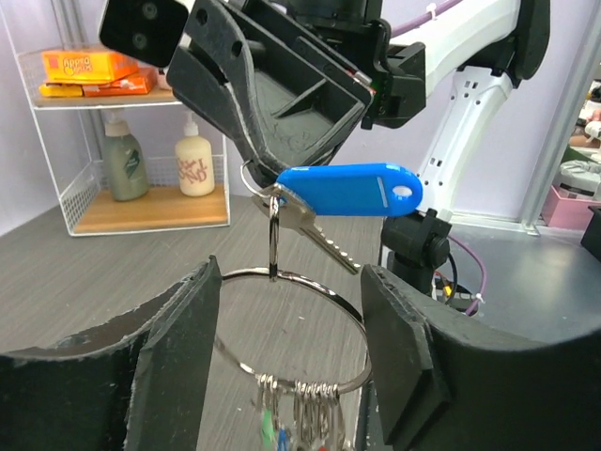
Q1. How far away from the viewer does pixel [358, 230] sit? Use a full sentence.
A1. Pixel [358, 230] lies at roughly 75.5 centimeters from the camera.

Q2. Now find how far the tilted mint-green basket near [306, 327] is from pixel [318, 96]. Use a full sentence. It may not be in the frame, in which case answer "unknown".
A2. unknown

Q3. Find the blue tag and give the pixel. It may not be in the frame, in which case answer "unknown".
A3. [352, 191]

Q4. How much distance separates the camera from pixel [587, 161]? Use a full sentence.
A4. Pixel [587, 161] lies at roughly 78.6 centimeters from the camera.

